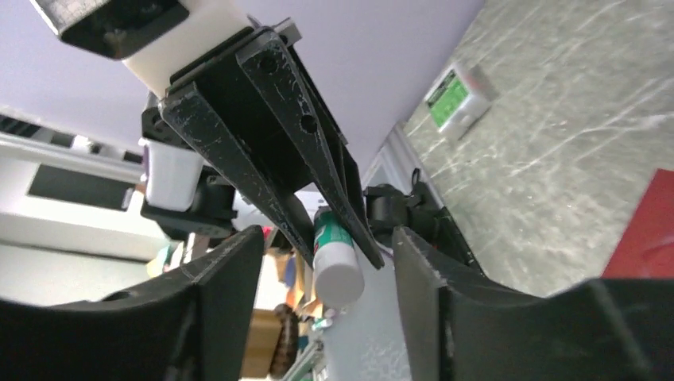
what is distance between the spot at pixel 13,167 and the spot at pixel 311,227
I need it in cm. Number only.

411.5

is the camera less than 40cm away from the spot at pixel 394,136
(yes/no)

No

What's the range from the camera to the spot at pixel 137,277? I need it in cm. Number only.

307.0

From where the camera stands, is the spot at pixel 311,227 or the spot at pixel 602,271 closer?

spot at pixel 311,227

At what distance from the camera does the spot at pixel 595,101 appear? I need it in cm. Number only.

40.4

